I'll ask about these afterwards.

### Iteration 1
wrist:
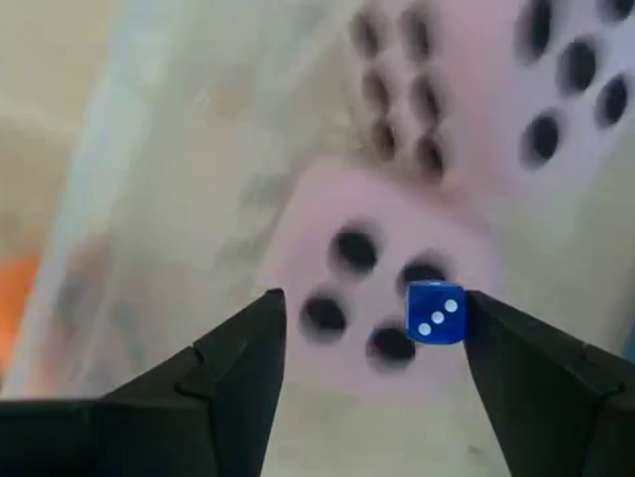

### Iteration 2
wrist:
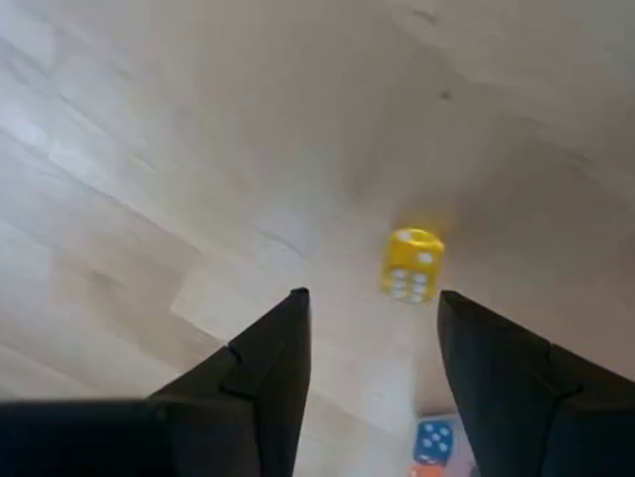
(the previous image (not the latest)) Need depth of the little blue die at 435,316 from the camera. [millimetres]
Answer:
It's 105 millimeters away.
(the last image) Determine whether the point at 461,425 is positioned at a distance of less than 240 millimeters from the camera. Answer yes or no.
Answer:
yes
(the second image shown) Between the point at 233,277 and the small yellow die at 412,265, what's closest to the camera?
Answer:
The small yellow die at 412,265 is nearer the lens.
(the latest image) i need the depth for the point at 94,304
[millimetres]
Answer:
I'd say 192 millimeters.
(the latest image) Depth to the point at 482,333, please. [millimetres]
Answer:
About 79 millimeters from the camera.
